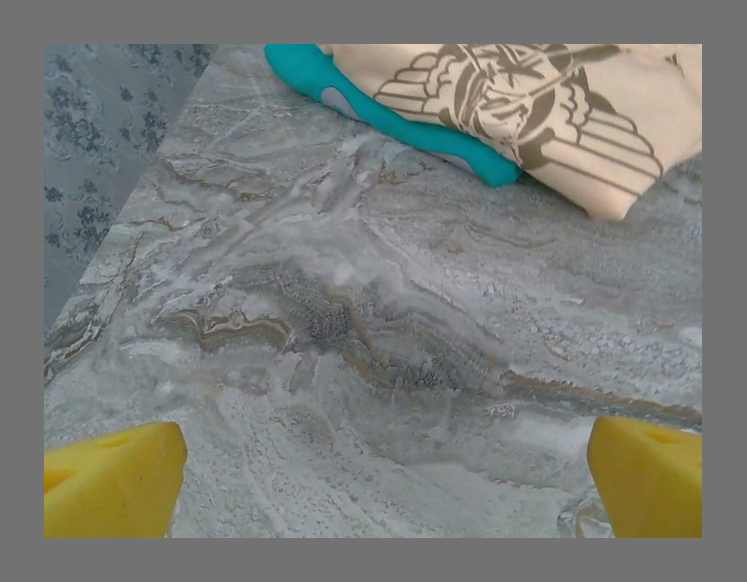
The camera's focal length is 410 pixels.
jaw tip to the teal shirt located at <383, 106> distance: 0.228 m.
